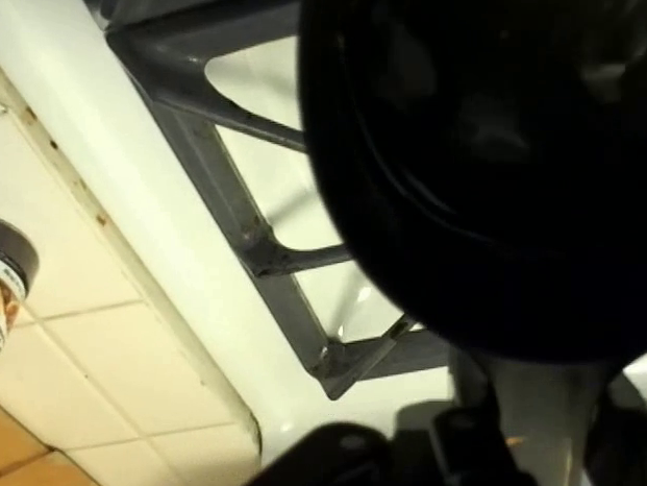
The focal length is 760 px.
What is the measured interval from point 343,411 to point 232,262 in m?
0.137

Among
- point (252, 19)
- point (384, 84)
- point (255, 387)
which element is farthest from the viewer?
point (255, 387)

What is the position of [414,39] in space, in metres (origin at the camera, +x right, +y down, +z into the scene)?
(0.017, -0.039, 0.147)

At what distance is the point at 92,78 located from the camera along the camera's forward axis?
31.4 centimetres

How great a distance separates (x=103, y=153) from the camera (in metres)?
0.340

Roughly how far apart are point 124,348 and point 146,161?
0.409 ft

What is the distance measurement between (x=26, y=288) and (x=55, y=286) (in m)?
0.029

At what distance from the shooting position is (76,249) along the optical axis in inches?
14.63

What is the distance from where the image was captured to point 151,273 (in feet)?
1.300

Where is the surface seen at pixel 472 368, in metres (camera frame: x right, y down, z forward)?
(0.028, 0.024, 0.142)

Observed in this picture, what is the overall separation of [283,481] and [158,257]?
286 mm

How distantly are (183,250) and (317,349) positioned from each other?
0.320 ft

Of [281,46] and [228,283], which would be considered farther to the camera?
[228,283]

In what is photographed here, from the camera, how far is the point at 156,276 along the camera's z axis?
1.289 feet

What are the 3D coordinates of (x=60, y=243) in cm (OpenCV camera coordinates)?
(-12.1, 0.1, 36.9)

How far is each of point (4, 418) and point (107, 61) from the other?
24.9 centimetres

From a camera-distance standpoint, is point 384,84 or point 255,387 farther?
point 255,387

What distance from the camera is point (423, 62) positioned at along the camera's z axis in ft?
0.490

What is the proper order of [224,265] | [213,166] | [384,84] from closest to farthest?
1. [384,84]
2. [213,166]
3. [224,265]

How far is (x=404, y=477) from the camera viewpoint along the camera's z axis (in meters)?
0.118

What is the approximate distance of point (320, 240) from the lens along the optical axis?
382 millimetres

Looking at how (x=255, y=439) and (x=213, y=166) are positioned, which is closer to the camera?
(x=213, y=166)

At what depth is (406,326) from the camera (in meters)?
0.403
